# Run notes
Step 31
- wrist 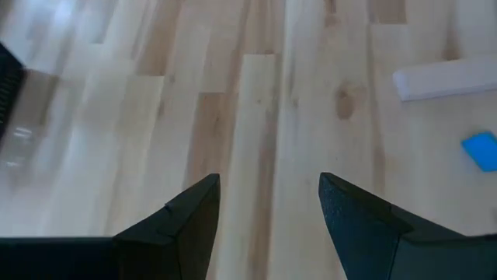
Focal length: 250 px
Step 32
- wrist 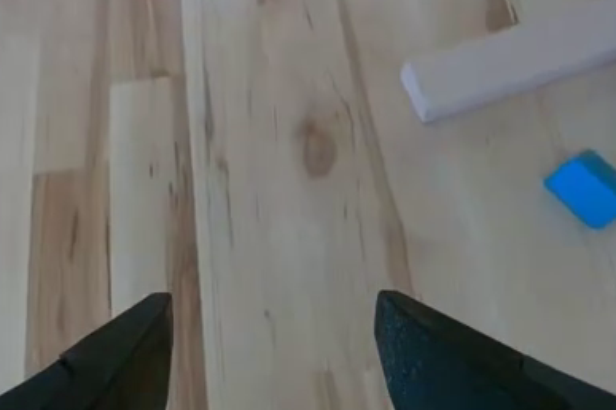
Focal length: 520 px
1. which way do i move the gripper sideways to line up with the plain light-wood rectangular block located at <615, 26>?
right
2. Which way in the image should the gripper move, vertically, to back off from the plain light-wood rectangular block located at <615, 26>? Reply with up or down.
down
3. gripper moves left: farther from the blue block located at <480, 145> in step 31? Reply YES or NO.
YES
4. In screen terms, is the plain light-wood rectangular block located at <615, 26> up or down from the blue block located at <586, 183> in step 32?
up
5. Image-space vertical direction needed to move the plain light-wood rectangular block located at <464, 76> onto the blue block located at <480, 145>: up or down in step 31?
down
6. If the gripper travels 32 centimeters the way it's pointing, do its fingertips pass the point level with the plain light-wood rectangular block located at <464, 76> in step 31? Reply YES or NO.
YES
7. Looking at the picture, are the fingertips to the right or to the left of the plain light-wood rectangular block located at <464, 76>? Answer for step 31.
left
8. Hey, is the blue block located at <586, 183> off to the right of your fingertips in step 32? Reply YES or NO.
YES
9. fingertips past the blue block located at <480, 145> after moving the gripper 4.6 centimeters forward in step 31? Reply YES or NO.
NO
